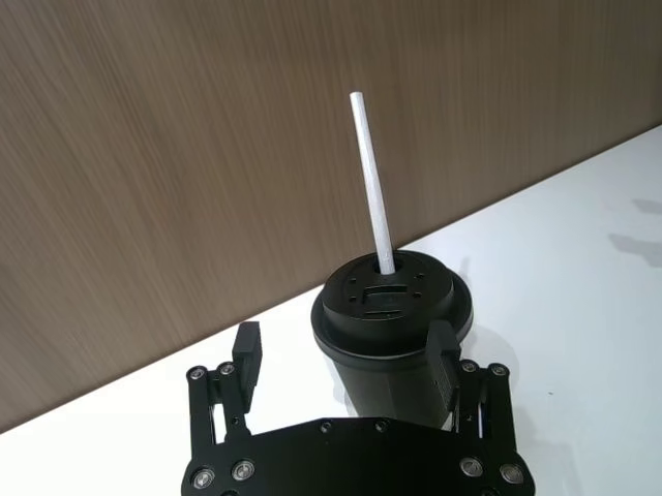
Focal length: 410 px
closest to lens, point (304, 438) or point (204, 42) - Point (304, 438).
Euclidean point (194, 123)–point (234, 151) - 38 millimeters.
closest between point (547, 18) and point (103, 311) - Point (103, 311).
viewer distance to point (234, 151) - 339 millimeters.
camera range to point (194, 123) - 317 millimeters.
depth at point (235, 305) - 394 millimeters.
